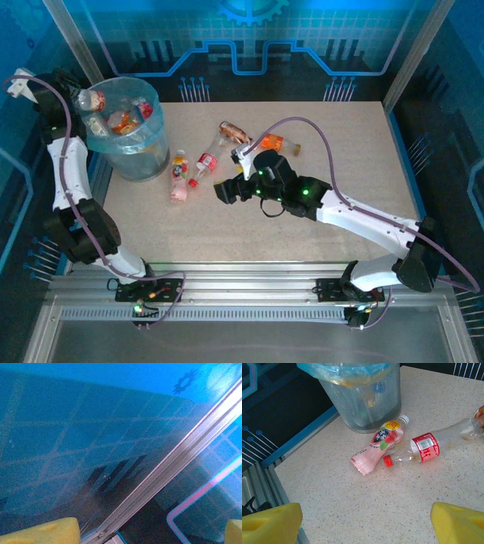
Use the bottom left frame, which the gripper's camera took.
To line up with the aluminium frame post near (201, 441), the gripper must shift right.
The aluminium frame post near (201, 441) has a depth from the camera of 38.2 centimeters.
